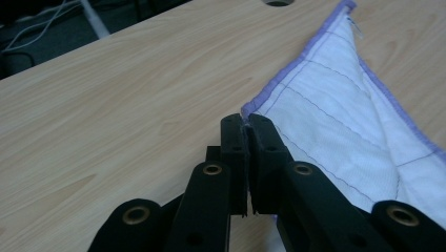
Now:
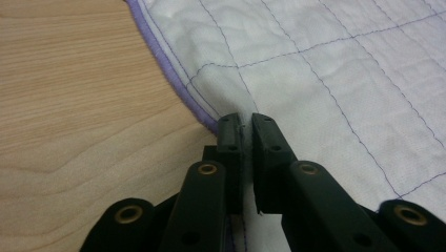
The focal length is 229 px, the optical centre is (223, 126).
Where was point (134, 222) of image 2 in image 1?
on the gripper
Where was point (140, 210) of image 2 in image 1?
on the gripper
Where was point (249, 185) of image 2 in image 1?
moved
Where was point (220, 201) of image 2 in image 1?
on the gripper
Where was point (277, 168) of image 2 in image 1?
on the gripper
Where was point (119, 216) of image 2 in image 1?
on the gripper
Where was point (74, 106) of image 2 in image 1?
out of view
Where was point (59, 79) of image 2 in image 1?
out of view
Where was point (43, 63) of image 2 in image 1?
out of view
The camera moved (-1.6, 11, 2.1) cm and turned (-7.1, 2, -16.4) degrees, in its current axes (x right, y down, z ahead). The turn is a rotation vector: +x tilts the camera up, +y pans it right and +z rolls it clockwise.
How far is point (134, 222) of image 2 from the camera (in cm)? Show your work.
Same point in image 1: it moves with the camera, so can't triangulate
Depth by eye ≈ 5.5 cm
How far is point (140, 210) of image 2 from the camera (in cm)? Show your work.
Same point in image 1: it moves with the camera, so can't triangulate
Depth by eye ≈ 5.9 cm
